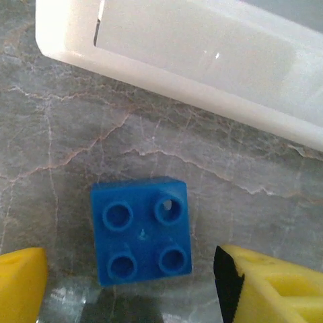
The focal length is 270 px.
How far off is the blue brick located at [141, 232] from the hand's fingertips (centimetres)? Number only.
1.6
